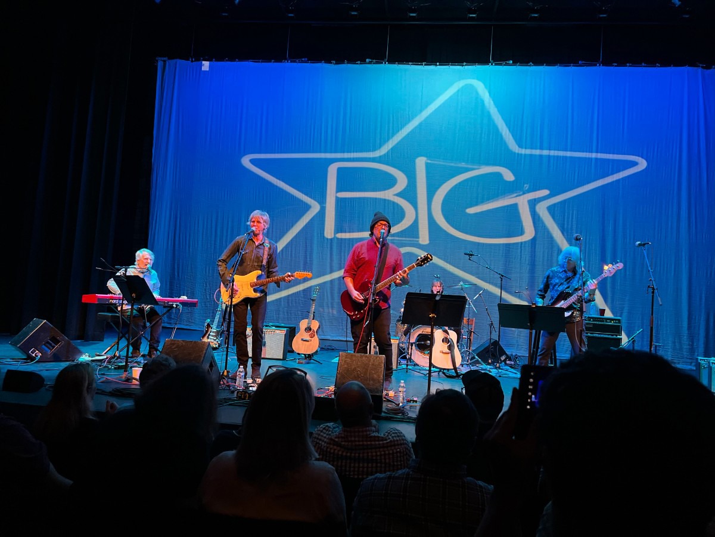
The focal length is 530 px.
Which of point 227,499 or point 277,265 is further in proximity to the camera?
point 277,265

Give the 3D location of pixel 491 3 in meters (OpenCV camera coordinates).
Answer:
(2.58, -5.10, 10.30)

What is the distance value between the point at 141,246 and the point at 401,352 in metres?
6.33

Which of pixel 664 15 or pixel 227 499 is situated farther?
pixel 664 15

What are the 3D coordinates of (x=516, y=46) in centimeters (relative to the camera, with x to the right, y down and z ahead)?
(329, -460, 1108)

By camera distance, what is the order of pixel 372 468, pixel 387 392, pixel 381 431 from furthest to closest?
pixel 387 392
pixel 381 431
pixel 372 468

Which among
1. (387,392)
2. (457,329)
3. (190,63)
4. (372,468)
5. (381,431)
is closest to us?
(372,468)

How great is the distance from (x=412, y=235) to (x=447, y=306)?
5.01 metres

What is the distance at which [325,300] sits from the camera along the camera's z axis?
1099 centimetres

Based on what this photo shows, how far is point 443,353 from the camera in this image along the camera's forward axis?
932 cm

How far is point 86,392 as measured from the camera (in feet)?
10.1

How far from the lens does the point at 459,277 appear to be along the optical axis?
425 inches

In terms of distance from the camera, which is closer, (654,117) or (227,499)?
(227,499)

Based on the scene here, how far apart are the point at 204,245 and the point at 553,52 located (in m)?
8.35

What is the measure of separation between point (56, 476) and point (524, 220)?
31.8 ft

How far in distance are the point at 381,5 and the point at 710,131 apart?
22.7ft

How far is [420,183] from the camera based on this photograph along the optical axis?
435 inches

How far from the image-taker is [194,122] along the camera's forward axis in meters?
11.7

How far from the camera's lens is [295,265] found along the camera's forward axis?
37.0ft

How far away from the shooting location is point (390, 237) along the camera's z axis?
11.1 m

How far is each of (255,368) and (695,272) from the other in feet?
27.6

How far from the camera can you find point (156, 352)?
8.27m

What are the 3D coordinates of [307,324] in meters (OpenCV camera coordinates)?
(-0.95, 1.08, 10.23)
